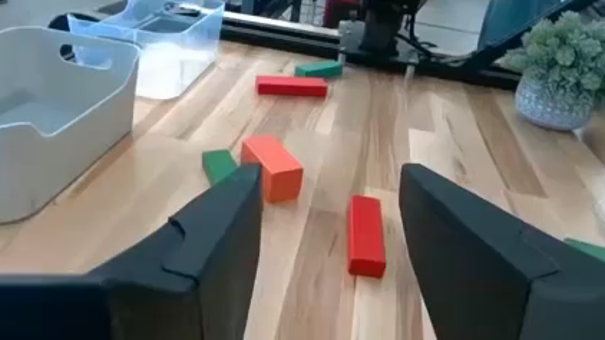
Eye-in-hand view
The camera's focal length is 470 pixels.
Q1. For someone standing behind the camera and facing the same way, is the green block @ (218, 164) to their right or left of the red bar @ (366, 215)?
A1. left

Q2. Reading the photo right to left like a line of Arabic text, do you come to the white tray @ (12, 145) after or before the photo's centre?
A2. after

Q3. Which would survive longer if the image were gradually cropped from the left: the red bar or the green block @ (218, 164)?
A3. the red bar

